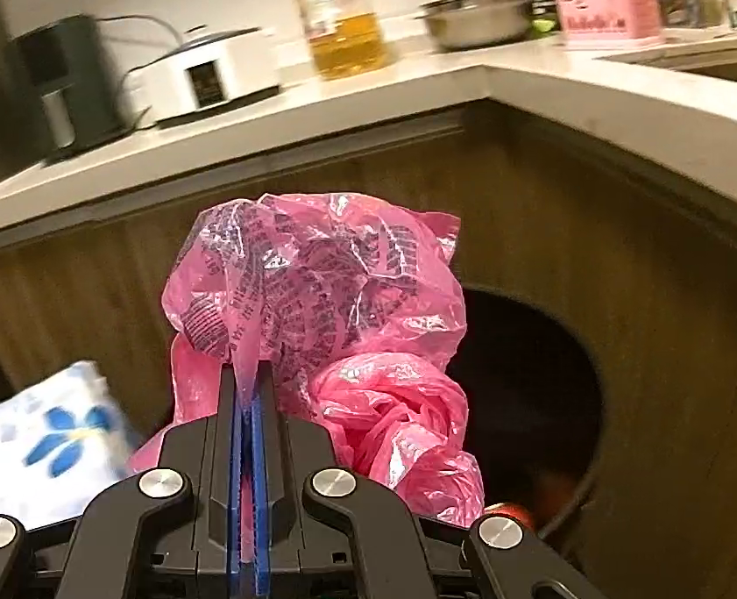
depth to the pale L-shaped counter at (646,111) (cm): 32.9
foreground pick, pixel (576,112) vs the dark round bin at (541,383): dark round bin at (541,383)
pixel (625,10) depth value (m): 0.566
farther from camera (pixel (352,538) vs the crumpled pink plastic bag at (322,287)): crumpled pink plastic bag at (322,287)
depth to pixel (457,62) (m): 0.770
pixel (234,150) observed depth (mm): 710
